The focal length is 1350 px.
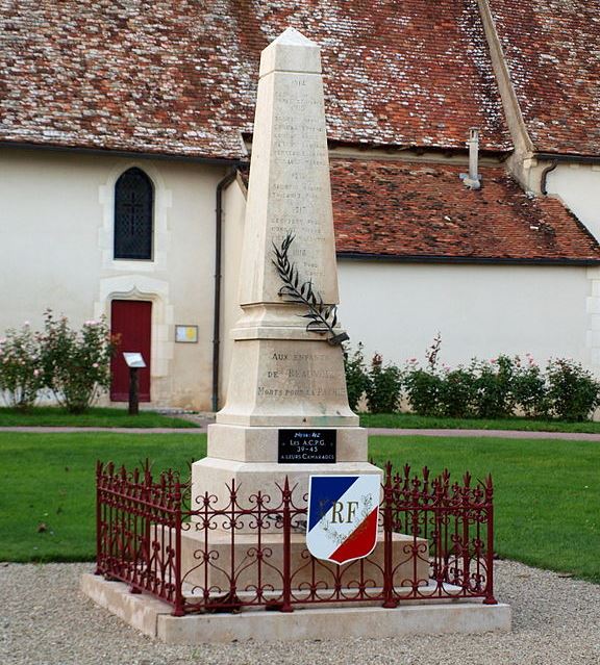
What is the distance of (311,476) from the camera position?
8.80m

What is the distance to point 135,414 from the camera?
76.9ft

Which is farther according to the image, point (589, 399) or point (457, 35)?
point (457, 35)

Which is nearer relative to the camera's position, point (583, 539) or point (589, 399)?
point (583, 539)

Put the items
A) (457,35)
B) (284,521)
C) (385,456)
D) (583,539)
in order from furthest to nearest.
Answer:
(457,35)
(385,456)
(583,539)
(284,521)

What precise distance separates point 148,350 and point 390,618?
61.6 feet

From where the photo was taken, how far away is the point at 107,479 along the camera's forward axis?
989 cm

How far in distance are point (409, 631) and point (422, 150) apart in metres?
20.8

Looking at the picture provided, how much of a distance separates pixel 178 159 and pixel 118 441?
31.9 feet

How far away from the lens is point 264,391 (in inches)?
376

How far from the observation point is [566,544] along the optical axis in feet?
39.8

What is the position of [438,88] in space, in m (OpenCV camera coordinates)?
(3.03, -5.35, 29.66)

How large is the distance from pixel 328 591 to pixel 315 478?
87 cm

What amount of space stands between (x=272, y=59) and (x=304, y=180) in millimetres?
960

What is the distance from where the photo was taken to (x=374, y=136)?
2817 centimetres

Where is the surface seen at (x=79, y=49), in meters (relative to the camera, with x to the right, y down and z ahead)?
(-4.44, -5.70, 27.19)

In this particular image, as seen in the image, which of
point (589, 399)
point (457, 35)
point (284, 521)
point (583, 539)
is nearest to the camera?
point (284, 521)

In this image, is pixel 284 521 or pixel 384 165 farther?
pixel 384 165

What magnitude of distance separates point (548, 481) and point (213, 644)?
26.1 feet

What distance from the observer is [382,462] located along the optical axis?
16.2 m

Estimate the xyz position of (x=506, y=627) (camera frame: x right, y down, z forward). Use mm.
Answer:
(1369, 1951, 8938)

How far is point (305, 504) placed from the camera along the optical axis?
939 centimetres

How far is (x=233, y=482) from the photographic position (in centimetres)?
915
